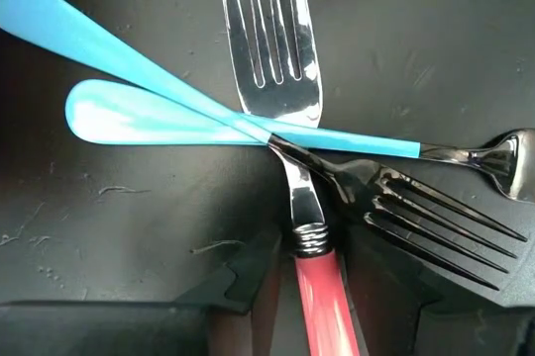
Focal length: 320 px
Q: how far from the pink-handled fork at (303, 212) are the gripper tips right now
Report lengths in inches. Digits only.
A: 0.6
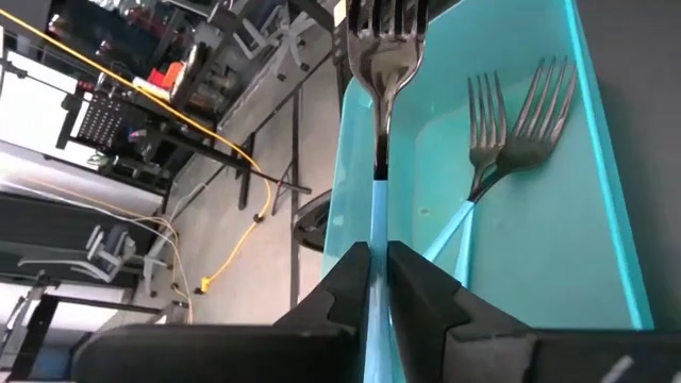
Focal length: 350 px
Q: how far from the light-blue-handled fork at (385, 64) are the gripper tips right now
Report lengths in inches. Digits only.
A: 2.3
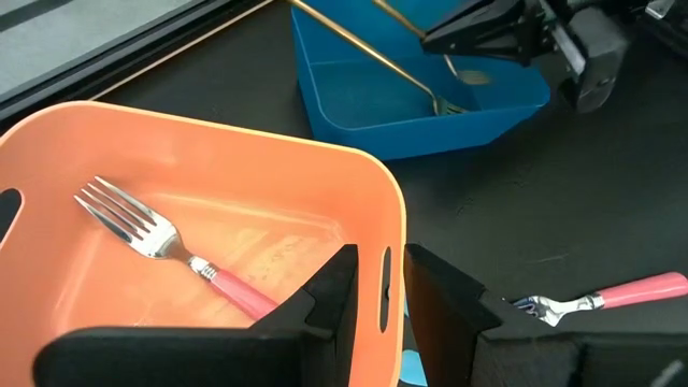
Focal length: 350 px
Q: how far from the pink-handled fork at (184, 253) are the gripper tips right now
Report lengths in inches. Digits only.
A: 6.7
